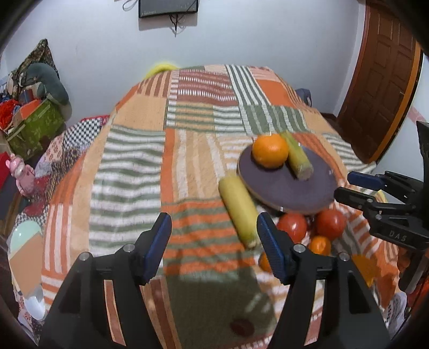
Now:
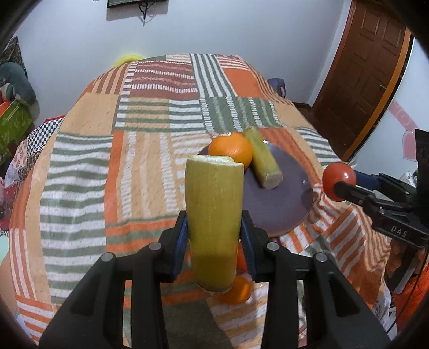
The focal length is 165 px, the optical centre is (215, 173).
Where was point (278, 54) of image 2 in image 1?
[302, 65]
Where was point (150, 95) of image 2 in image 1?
[195, 100]
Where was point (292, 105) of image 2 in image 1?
[318, 114]
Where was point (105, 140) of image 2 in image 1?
[158, 135]
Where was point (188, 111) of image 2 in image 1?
[230, 116]
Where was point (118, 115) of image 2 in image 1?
[168, 116]
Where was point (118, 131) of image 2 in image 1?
[169, 129]
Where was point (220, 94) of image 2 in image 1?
[256, 103]
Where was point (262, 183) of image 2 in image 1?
[297, 175]
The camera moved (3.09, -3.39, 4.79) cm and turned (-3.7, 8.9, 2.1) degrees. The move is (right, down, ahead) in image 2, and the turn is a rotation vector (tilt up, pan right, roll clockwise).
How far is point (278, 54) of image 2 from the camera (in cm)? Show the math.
Same point in image 1: (302, 65)
Lens distortion: too large to triangulate
Estimated depth ≈ 118.8 cm
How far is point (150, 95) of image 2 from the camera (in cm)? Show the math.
Same point in image 1: (195, 100)
Lens distortion: too large to triangulate
Estimated depth ≈ 33.9 cm
